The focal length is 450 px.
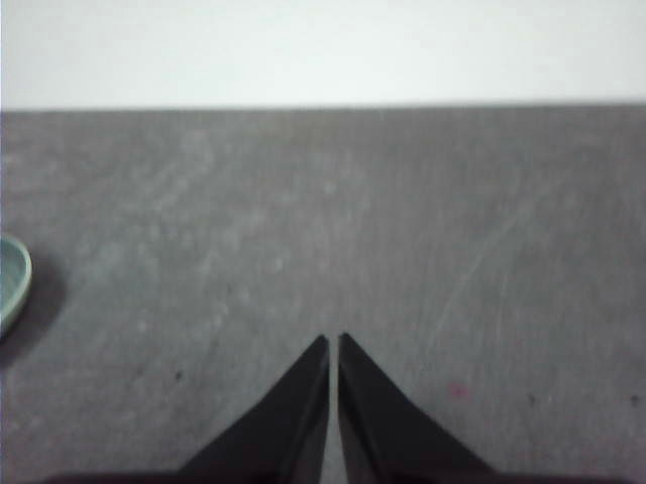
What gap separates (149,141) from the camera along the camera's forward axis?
23.12 inches

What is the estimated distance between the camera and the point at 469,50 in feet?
2.040

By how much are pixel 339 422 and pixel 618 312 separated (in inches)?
9.97

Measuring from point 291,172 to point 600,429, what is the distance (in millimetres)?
361

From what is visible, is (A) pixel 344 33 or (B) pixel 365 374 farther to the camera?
(A) pixel 344 33

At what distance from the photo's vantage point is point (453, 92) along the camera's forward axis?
654 millimetres

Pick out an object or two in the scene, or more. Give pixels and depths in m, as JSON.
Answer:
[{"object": "plate", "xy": [11, 281], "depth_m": 0.309}]

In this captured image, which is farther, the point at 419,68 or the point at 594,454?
the point at 419,68

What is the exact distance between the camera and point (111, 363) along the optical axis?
0.271 m

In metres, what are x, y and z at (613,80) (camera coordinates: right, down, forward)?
(0.383, -0.218, 0.620)

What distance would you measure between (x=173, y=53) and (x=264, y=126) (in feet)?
0.592

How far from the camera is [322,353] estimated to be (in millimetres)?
108

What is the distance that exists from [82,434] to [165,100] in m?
0.573

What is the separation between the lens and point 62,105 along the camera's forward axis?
714 mm

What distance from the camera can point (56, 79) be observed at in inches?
27.25

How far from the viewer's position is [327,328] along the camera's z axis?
0.956 feet

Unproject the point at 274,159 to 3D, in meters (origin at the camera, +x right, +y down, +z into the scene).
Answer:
(-0.066, -0.093, 0.524)

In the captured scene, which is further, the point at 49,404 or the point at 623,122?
the point at 623,122
